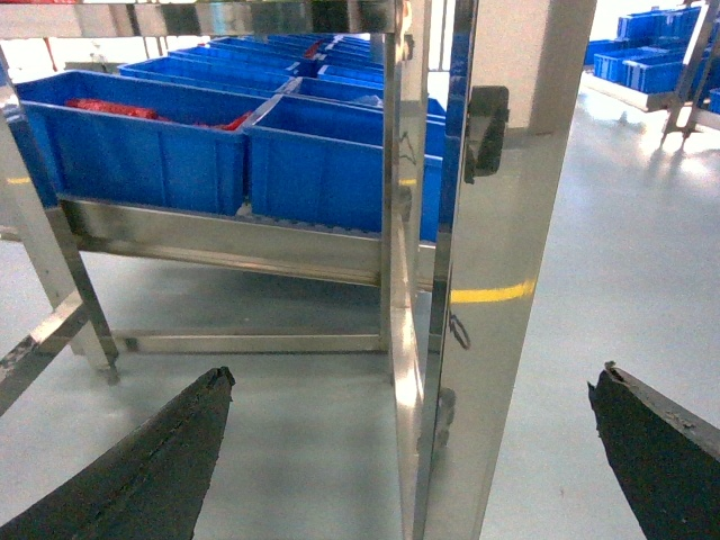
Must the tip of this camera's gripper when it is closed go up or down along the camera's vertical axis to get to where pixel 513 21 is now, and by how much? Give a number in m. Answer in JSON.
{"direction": "up", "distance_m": 0.104}

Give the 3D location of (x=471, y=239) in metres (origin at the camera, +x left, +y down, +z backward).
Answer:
(-0.042, -0.017, -0.178)

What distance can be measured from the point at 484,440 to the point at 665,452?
174 mm

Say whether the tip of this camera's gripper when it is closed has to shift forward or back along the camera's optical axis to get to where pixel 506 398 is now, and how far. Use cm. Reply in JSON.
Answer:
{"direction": "forward", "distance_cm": 12.4}

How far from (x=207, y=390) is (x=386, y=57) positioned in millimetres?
682

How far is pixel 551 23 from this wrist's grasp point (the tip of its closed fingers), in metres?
0.121

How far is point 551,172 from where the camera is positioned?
164 mm

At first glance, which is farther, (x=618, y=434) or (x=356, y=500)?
(x=356, y=500)

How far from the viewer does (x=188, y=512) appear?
3.40 inches

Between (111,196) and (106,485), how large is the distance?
0.940 meters

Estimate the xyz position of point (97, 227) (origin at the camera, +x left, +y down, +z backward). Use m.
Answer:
(0.508, -0.102, -0.851)

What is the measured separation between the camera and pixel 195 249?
87.3 centimetres

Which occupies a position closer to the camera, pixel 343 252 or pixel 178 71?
pixel 343 252

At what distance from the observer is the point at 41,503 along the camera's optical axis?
0.066m

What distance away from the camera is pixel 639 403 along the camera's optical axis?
0.272 ft

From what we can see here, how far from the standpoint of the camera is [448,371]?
21.6cm

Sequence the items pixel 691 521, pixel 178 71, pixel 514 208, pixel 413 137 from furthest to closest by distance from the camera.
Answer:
pixel 178 71, pixel 413 137, pixel 514 208, pixel 691 521

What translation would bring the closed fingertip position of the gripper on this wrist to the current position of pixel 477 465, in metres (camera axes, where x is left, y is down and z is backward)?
(-0.053, 0.080, -0.151)

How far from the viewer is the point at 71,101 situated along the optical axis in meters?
1.005

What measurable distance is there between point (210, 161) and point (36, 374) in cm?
44.2

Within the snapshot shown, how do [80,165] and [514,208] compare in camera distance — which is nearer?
[514,208]

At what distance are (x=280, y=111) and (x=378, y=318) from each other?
53.6 cm

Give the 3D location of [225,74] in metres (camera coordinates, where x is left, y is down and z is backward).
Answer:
(0.455, -0.669, -1.452)

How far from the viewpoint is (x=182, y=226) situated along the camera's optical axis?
2.775 ft

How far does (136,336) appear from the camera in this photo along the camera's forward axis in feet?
3.012

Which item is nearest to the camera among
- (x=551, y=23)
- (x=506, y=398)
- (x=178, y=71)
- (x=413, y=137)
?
(x=551, y=23)

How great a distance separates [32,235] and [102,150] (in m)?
0.192
